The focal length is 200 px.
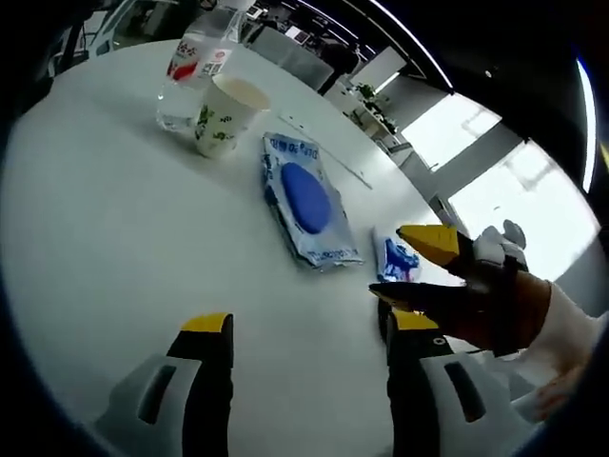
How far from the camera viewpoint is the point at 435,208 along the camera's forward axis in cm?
196.6

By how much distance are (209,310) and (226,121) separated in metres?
0.16

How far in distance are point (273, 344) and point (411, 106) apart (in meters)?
5.33

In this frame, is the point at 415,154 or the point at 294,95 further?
the point at 415,154

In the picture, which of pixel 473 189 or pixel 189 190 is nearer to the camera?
pixel 189 190

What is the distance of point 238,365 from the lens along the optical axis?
0.371ft

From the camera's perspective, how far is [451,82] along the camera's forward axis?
262.1cm

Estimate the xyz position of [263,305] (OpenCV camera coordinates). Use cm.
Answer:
(-3.9, 6.6, 15.6)

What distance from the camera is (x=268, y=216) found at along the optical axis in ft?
0.70

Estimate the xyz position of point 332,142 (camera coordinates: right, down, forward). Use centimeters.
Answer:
(5.7, -21.5, 48.2)

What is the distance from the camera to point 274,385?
0.391 ft

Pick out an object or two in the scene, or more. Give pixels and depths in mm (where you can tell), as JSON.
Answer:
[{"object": "thin white strip", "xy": [347, 168], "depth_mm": 452}, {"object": "white table", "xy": [114, 238]}, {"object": "blue tissue pack", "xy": [404, 259], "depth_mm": 335}, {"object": "clear water bottle", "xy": [190, 67]}, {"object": "blue disc", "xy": [304, 200], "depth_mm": 252}, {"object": "paper cup", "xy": [224, 114], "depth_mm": 152}]

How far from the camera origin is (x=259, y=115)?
169mm

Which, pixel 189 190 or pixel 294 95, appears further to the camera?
pixel 294 95

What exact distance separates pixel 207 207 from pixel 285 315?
0.12 m

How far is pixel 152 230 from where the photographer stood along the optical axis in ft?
0.40

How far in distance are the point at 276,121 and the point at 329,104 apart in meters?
0.59

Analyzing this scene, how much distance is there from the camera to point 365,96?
291.3 centimetres
